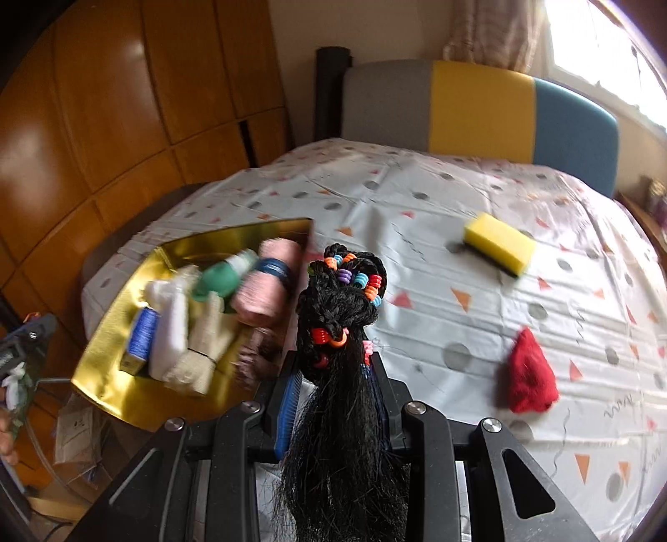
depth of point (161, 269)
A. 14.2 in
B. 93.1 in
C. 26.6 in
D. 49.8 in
A. 14.2 in
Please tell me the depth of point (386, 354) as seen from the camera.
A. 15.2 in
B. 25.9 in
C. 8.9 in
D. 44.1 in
C. 8.9 in
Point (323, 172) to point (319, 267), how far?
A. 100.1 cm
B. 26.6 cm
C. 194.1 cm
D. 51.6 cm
D. 51.6 cm
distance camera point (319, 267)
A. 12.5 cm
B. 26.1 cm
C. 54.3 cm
A. 12.5 cm
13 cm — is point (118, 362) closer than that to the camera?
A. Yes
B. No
B. No
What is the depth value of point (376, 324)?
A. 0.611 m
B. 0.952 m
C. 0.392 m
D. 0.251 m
D. 0.251 m
